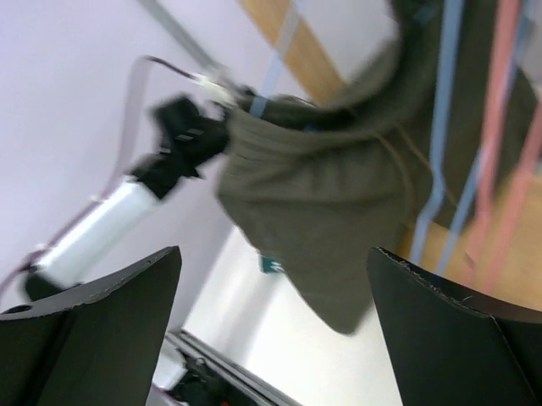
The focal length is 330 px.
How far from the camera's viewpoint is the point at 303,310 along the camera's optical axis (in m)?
0.666

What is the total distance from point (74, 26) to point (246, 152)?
69.0 centimetres

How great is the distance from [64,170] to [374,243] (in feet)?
2.306

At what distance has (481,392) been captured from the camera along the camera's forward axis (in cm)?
6.7

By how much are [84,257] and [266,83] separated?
732 millimetres

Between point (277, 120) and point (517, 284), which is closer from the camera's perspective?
point (277, 120)

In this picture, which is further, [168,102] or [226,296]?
[226,296]

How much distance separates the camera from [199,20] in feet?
2.871

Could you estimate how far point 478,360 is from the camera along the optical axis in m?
0.067

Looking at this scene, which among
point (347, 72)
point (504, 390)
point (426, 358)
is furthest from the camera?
point (347, 72)

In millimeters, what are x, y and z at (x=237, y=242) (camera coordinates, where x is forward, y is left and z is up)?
(918, 87, -105)

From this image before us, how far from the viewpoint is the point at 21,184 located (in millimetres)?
704

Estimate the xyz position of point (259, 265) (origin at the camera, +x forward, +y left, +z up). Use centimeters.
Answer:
(81.5, 2.3, -15.0)

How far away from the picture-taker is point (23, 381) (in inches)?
2.30

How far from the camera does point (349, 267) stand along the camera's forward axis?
0.468 metres

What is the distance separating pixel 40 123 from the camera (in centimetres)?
71.9

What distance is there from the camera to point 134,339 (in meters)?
0.101

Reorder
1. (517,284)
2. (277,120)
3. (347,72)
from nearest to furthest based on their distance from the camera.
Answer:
(277,120) → (517,284) → (347,72)

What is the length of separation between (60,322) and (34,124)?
2.698 feet

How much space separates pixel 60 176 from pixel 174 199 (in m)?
0.287

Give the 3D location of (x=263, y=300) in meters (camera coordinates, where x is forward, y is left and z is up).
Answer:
(0.746, 0.011, -0.219)

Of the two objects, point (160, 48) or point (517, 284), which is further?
point (160, 48)

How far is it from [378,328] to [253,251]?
39.3cm
